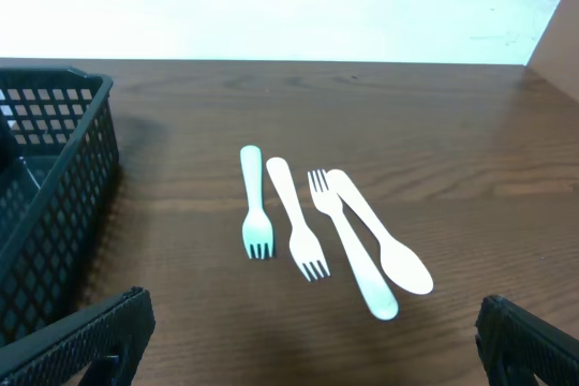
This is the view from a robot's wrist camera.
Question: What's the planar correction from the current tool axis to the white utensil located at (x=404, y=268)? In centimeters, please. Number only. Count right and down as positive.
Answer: 7.5, 10.5

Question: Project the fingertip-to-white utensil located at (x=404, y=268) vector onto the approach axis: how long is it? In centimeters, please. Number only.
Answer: 16.2

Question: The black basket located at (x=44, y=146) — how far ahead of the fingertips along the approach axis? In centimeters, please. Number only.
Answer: 25.8

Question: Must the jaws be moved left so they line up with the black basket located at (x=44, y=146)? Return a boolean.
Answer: true

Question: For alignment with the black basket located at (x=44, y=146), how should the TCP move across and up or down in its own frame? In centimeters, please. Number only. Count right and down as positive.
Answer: -26.9, 3.1

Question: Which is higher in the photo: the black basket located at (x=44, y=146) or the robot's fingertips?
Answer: the black basket located at (x=44, y=146)

